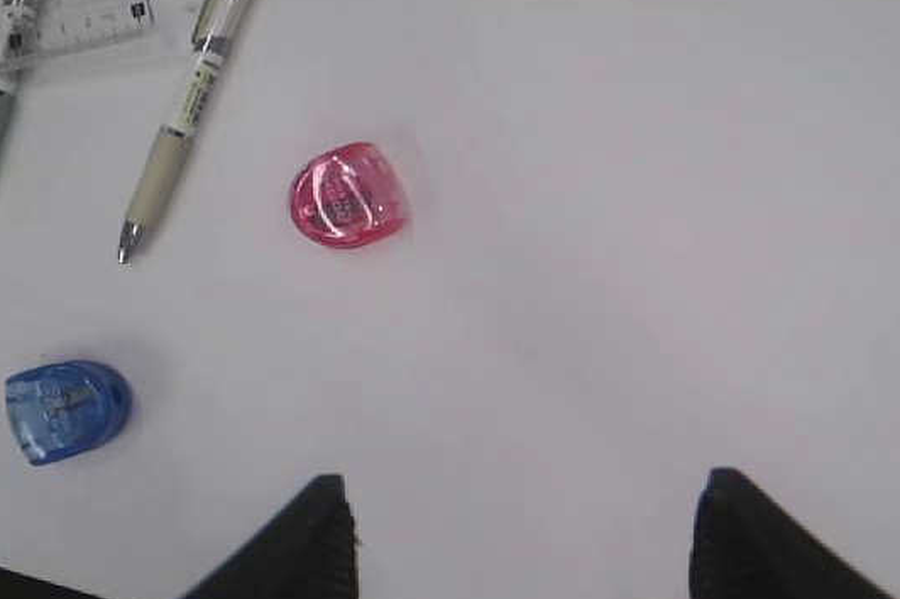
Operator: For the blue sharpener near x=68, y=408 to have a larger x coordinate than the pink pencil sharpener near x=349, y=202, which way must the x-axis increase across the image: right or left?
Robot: left
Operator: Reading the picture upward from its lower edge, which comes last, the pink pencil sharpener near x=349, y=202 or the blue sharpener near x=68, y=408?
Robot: the pink pencil sharpener
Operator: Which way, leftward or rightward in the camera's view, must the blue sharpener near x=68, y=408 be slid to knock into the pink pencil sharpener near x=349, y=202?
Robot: rightward
